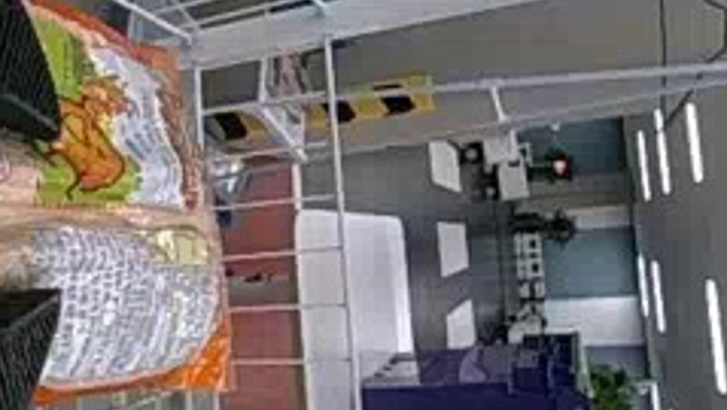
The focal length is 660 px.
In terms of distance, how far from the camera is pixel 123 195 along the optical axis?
0.220 meters

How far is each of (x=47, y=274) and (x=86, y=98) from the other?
6.4 cm

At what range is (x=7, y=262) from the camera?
0.168m

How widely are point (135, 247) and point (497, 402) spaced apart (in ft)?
2.560

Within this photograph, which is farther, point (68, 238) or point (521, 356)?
point (521, 356)

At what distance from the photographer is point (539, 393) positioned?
888 millimetres

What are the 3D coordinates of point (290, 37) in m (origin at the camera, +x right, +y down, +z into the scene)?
(-0.038, -0.086, 0.338)

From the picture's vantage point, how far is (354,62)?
7.030ft

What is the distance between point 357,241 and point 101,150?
909 mm

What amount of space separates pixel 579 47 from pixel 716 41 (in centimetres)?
32.2

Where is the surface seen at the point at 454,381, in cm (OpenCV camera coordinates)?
(12.7, 25.3, 95.9)

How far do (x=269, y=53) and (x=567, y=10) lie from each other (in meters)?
1.731

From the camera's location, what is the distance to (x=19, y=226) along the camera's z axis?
0.569 ft

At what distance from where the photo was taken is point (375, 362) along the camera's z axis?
1.121 m

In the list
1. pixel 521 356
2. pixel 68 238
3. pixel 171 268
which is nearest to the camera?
pixel 68 238

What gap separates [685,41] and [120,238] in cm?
187.5

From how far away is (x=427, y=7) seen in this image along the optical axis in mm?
321

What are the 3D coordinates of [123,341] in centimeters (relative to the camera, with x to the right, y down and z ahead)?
(-8.2, 4.7, 21.6)

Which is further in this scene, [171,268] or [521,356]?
[521,356]

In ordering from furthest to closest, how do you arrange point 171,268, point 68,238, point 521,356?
point 521,356 > point 171,268 > point 68,238

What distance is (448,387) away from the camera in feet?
3.076

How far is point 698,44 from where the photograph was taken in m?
1.789
